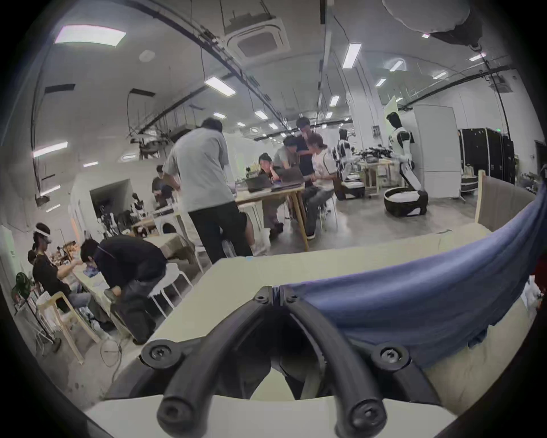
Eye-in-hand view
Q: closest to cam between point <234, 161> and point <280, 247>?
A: point <280, 247>
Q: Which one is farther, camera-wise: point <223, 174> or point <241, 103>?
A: point <241, 103>
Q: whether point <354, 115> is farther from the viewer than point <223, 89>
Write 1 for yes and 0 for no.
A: 1
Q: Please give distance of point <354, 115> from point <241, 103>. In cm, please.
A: 454
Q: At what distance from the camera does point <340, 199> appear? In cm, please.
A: 338
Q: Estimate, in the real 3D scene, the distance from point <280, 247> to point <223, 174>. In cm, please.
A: 123
